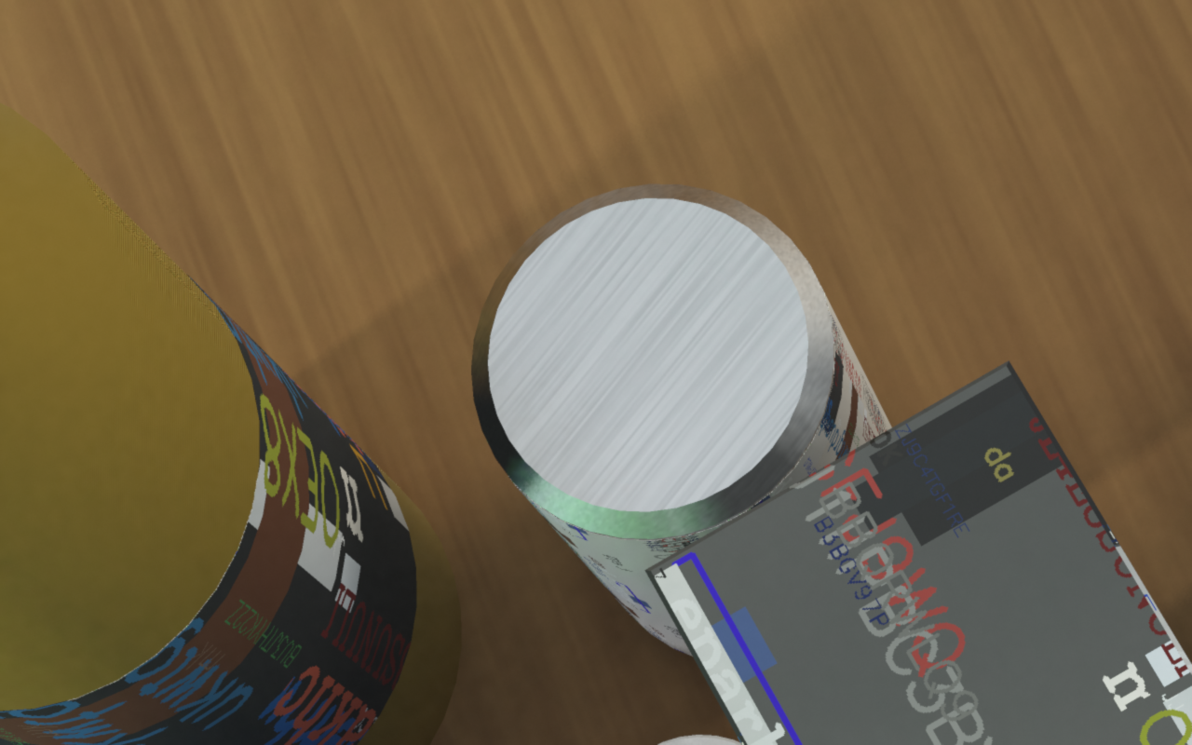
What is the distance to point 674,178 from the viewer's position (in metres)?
0.88

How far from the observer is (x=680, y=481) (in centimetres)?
73.3

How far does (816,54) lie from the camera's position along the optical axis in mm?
879

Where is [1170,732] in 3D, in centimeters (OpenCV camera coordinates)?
(8.4, 5.3, 60.8)

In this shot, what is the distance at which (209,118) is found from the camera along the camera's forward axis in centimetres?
90.3

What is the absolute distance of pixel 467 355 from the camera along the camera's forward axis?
0.88 meters

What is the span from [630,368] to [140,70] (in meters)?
0.21

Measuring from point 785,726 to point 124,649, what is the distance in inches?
5.22

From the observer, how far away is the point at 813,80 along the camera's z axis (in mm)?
878

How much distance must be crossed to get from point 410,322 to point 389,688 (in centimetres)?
9.7

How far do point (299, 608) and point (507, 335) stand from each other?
0.06 metres

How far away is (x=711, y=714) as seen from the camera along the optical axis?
2.775ft

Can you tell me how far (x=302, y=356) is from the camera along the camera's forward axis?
88.4cm

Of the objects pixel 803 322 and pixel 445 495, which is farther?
pixel 445 495

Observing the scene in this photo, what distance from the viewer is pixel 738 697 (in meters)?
0.62

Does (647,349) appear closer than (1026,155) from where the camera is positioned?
Yes

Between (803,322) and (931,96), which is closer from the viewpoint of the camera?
(803,322)

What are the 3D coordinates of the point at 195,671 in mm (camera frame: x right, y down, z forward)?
(-70, 52, 726)

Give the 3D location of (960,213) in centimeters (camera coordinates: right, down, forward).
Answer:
(7.6, -3.3, 86.4)

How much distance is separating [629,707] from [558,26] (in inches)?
5.89

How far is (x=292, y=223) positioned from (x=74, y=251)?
0.26m
